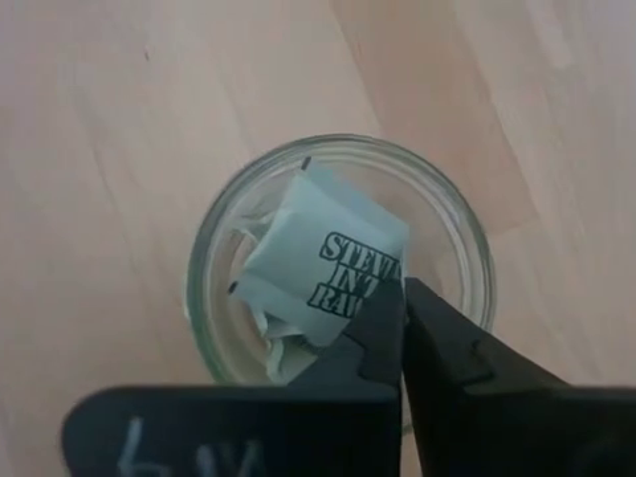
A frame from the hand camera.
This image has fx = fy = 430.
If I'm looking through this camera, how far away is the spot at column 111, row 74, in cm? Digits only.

14.6

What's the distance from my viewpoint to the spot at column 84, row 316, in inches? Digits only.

5.3

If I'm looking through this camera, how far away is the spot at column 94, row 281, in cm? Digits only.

13.7

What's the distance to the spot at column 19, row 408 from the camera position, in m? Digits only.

0.129

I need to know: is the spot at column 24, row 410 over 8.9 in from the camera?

no

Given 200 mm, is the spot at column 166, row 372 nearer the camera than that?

yes

